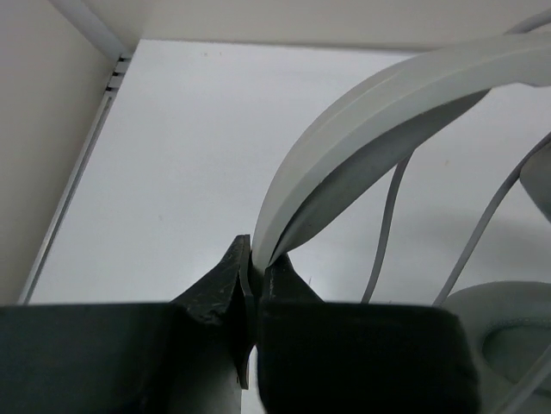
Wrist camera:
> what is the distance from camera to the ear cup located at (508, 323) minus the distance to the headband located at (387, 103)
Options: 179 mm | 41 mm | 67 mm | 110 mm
67 mm
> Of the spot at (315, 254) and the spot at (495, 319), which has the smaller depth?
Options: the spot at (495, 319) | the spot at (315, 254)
the spot at (495, 319)
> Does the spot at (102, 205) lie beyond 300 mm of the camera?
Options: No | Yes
Yes
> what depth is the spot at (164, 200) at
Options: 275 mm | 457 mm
457 mm
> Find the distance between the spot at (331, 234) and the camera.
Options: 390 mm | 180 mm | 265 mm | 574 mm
390 mm
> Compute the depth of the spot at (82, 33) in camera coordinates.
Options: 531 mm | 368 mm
531 mm
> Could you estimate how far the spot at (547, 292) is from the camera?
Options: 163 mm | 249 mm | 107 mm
163 mm
